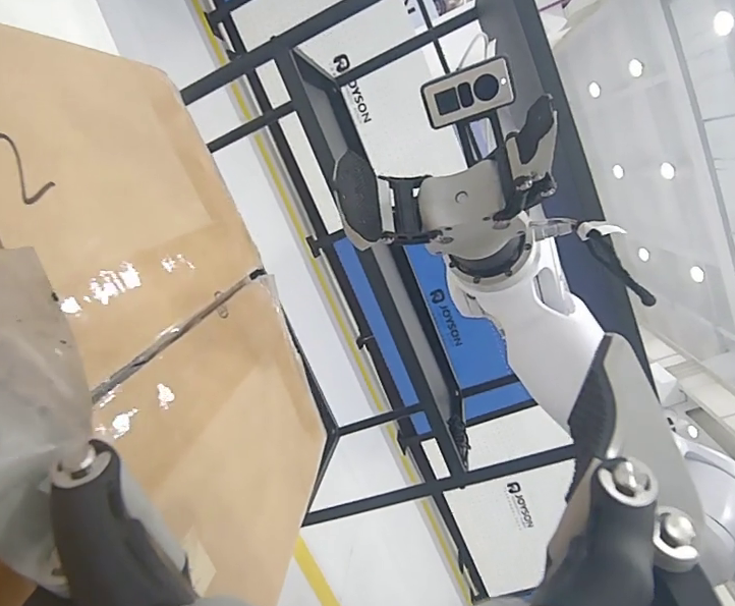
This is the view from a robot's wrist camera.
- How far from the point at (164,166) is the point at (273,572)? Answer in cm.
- 19.8 centimetres.
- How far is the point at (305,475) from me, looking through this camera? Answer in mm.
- 269 millimetres.
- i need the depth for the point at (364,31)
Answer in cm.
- 266.1 centimetres.
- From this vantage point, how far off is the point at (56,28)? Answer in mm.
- 454 millimetres.
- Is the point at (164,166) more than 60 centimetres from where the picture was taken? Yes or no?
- No.
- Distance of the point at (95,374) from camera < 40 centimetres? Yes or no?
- Yes.
